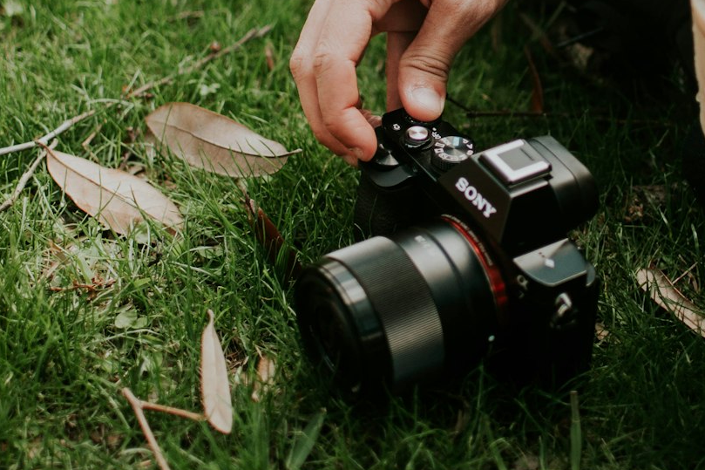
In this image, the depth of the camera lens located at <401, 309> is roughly 74 centimeters.
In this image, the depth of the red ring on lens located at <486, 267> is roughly 76 centimeters.
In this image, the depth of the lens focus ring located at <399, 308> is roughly 74 centimeters.
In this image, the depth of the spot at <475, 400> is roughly 79 centimeters.
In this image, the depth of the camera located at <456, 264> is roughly 76 centimeters.
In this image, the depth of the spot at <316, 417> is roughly 78 centimeters.
